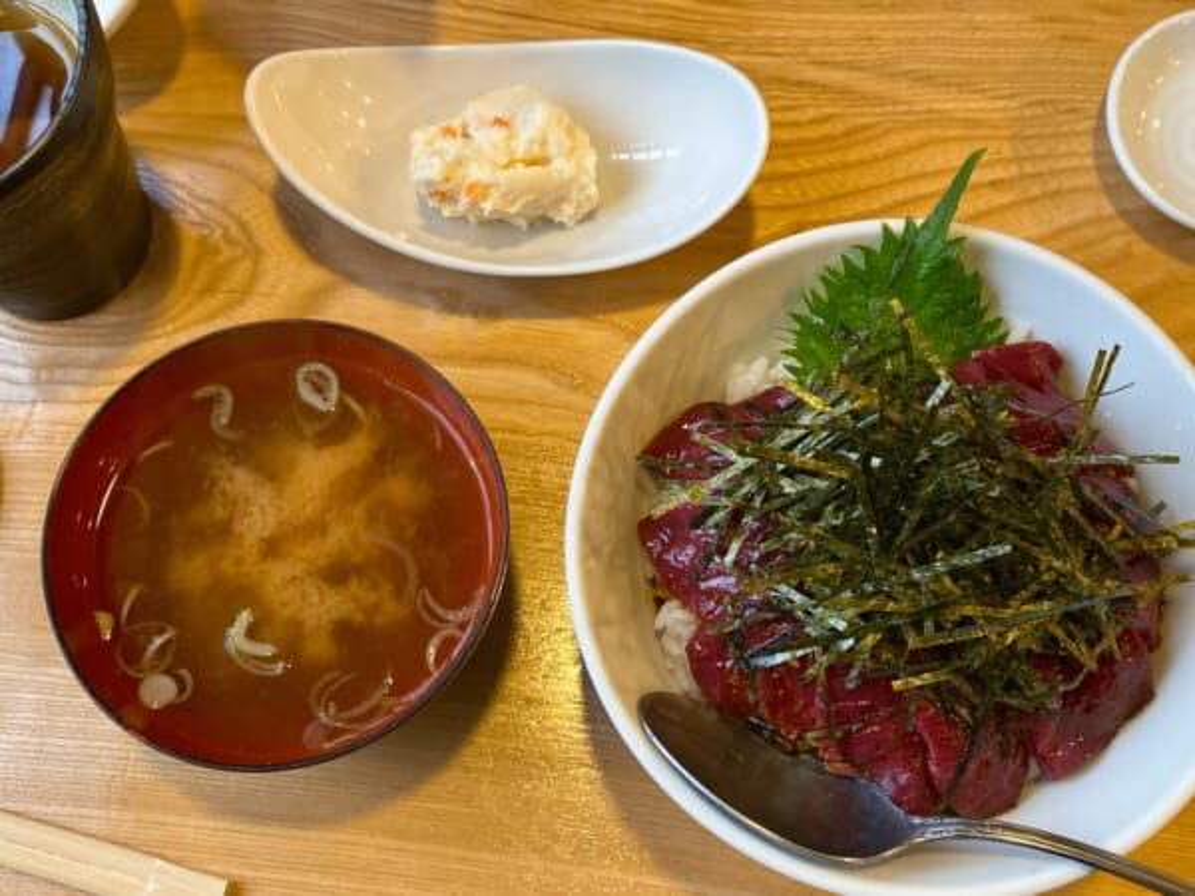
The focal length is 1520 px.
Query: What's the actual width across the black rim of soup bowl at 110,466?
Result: Maybe 4.5 inches.
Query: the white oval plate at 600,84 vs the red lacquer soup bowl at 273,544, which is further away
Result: I'd go with the white oval plate.
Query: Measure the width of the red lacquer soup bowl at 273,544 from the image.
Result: Something like 4.6 inches.
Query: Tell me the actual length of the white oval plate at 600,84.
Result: Maybe 5.9 inches.
